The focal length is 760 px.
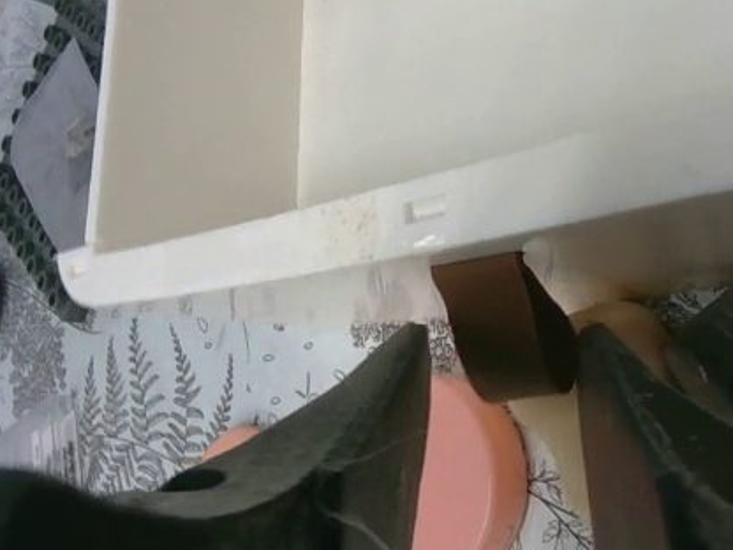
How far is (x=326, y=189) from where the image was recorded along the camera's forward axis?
0.841 ft

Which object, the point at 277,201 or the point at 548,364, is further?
the point at 277,201

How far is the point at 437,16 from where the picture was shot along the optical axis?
0.228m

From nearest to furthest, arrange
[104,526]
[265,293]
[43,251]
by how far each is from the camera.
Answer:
1. [104,526]
2. [265,293]
3. [43,251]

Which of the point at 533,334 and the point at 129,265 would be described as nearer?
the point at 533,334

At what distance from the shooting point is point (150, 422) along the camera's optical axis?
328 millimetres

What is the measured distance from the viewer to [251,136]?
10.01 inches

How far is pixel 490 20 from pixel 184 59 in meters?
0.094

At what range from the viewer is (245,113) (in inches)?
9.99

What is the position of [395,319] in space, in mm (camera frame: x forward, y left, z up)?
(230, -9, -13)

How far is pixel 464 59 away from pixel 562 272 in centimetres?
9.7

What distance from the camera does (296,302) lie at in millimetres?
200

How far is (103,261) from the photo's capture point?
0.209 meters

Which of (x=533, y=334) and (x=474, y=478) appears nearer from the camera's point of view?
(x=533, y=334)

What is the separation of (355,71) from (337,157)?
29 mm

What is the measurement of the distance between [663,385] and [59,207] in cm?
31.8

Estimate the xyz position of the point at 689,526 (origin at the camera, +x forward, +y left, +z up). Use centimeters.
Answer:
(5.7, -2.5, -2.0)

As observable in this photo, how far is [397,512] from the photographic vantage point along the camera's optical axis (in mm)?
110

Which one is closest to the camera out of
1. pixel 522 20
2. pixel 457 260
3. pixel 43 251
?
pixel 457 260

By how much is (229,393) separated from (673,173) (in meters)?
0.221

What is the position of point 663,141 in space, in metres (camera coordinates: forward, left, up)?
(0.101, -0.041, 0.019)

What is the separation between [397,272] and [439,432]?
65mm

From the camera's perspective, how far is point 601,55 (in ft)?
0.612
